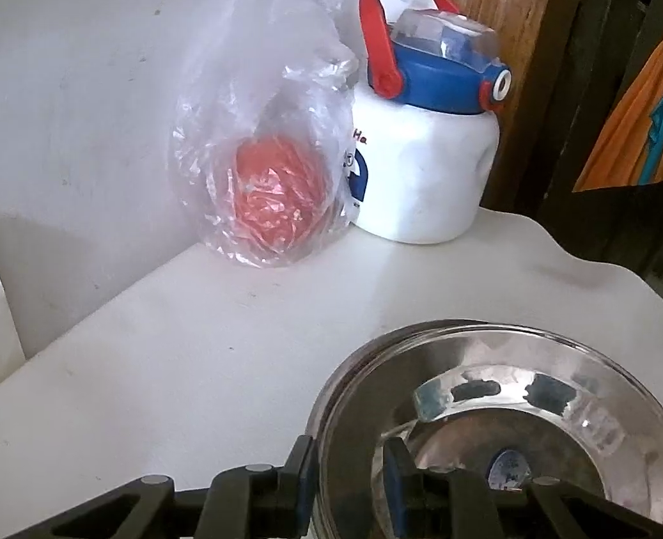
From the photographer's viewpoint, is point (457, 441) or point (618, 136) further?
point (618, 136)

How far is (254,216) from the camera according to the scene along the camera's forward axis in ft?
0.908

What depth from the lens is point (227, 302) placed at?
27.0cm

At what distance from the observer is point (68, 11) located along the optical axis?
16.9cm

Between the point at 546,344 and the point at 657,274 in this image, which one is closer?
the point at 546,344

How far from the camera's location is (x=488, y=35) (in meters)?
0.268

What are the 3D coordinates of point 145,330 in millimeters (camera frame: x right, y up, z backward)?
(-102, -31, -246)

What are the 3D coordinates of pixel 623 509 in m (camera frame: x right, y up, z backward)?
(0.058, -0.045, -0.073)

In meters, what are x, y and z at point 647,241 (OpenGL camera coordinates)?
(0.829, 0.102, -1.068)

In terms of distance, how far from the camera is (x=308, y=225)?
0.958 feet

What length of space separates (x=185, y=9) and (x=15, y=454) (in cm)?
24.0

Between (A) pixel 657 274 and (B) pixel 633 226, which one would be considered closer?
(B) pixel 633 226

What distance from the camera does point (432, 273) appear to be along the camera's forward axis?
313mm

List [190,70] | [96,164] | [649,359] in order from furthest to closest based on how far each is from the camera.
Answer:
[649,359] > [190,70] > [96,164]

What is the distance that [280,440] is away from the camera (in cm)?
20.4

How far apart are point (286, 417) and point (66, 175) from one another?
16.3cm

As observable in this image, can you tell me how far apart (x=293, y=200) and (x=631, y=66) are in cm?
57.9

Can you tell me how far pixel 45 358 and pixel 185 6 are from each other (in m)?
0.203

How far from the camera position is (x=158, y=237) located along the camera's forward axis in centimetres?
28.3

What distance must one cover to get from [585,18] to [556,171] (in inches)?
8.73

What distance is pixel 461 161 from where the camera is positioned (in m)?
0.294

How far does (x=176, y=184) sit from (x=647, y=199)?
3.313 ft

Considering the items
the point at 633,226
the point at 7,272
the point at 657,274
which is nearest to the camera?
the point at 7,272
